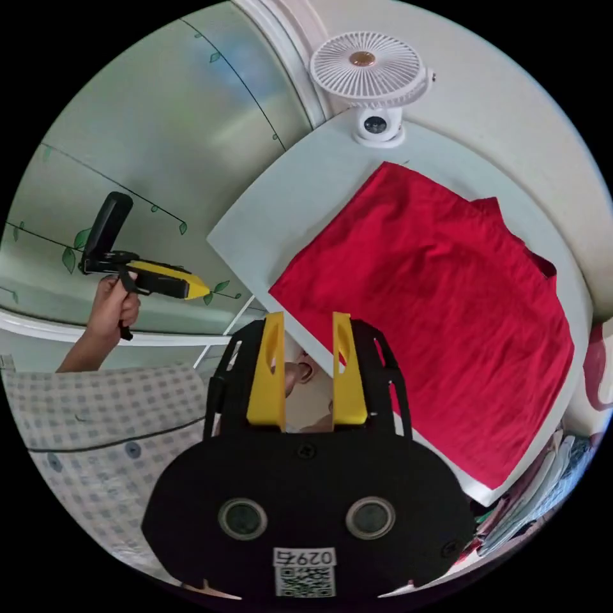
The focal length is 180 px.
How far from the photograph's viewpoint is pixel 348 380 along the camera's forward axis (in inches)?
2.84

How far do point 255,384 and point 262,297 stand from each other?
320mm

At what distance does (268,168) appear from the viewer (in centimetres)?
34.7

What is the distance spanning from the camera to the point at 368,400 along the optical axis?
0.065 meters

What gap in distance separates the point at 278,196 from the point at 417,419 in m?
0.555

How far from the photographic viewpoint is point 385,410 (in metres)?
0.060

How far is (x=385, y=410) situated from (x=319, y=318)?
26.9cm

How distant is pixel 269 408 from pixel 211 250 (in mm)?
492

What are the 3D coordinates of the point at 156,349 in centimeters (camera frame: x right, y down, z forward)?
(-55.2, 14.0, 50.8)

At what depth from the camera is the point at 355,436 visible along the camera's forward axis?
0.048 m

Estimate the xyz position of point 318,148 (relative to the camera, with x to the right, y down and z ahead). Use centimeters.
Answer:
(2.7, -44.7, 37.7)

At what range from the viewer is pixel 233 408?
0.061 metres

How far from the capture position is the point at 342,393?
0.068m

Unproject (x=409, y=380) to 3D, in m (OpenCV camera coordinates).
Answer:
(0.164, 0.113, 0.254)

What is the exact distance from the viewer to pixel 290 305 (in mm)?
350

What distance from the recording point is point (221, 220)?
399 millimetres

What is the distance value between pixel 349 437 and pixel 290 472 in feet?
0.068
